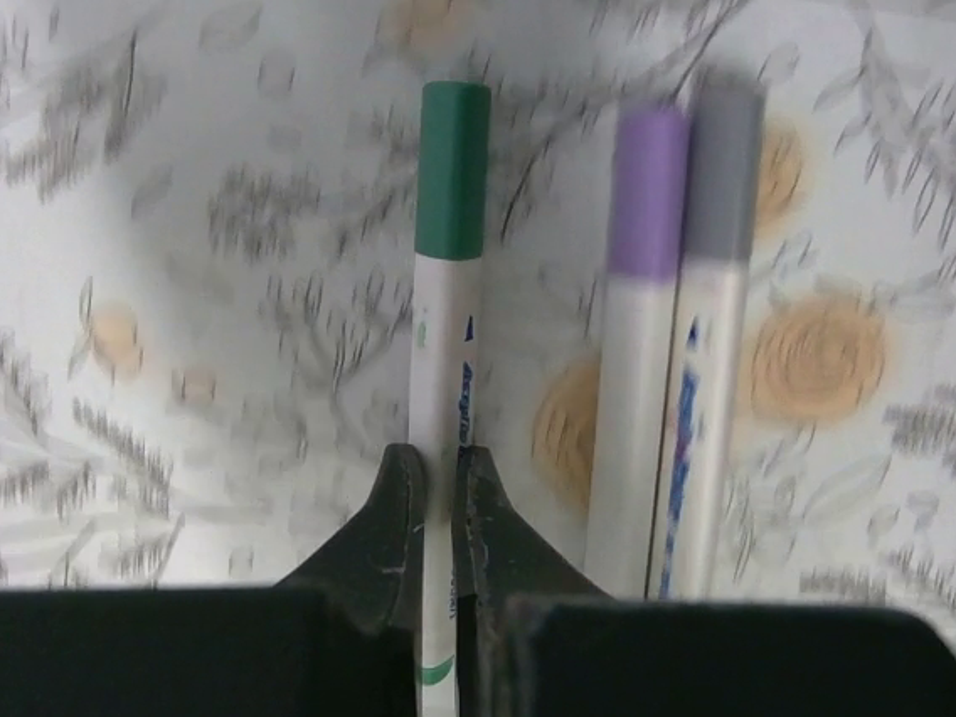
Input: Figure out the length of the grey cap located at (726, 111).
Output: 1.3 inches
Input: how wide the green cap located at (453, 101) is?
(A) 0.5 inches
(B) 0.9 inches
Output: A
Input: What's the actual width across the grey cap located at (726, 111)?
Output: 0.5 inches
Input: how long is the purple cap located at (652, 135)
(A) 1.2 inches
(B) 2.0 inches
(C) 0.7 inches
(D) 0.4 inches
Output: A
